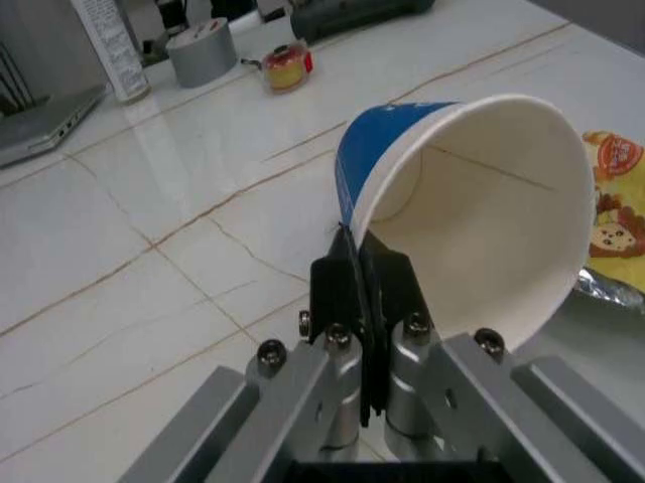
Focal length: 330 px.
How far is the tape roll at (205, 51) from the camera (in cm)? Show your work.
Real size: about 9.8 cm
Edges: (173, 65), (232, 41)
Apparent size = sqrt((232 - 173)^2 + (65 - 41)^2) = 64 px
Distance = focal length * real size / apparent size = 330 * 9.8 / 64 = 50.5 cm
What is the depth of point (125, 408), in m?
0.190
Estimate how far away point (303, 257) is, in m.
0.229
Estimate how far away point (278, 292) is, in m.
0.215
